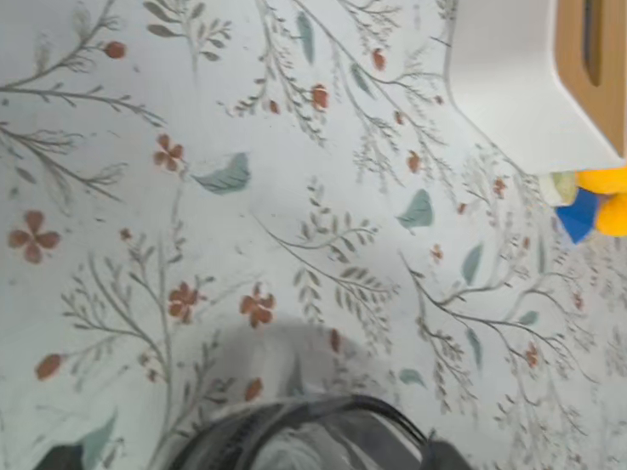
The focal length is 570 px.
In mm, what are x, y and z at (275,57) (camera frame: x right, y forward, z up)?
(-17, 228, 69)

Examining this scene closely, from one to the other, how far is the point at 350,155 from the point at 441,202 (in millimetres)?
77

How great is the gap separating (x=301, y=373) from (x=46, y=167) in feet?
0.406

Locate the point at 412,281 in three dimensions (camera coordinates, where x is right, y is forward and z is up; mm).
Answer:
(46, 292, -20)

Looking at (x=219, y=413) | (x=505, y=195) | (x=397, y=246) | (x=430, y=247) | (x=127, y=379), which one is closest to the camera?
(x=127, y=379)

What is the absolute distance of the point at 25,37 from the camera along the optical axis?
0.156 meters

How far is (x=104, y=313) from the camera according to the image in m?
0.174

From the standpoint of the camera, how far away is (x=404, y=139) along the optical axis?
29.3 centimetres

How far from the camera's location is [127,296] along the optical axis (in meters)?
0.180

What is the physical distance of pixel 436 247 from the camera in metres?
0.310

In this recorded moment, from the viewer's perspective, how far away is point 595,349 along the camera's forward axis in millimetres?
459

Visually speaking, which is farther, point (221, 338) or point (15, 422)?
point (221, 338)

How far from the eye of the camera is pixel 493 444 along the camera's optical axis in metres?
0.340

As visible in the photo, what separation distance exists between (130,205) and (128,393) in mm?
54

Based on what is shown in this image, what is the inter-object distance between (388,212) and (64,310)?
0.527ft

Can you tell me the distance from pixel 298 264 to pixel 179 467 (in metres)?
0.081

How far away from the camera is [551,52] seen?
0.302m

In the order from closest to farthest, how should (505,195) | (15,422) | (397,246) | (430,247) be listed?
1. (15,422)
2. (397,246)
3. (430,247)
4. (505,195)

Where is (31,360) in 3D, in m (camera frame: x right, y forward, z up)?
(-0.079, 0.159, -0.032)

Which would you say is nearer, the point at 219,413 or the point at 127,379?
the point at 127,379

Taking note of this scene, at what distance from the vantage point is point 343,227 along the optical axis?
255mm

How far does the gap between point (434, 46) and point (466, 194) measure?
0.266ft

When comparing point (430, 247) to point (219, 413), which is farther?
point (430, 247)
